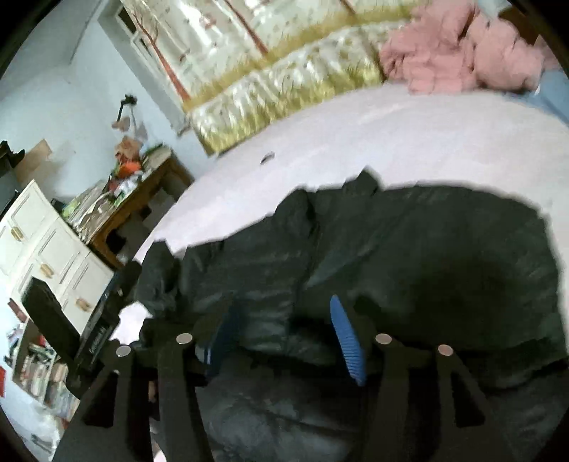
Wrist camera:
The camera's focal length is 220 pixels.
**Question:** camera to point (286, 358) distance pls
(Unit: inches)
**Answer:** I'd say 7.2 in.

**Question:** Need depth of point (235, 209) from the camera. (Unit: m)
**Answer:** Around 0.549 m.

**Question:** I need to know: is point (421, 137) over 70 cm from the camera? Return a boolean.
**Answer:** False

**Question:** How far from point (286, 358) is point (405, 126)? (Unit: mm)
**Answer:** 537 mm

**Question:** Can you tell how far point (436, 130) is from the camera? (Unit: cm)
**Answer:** 34.5 cm, roughly.

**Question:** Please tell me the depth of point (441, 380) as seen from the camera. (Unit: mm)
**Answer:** Approximately 46 mm.

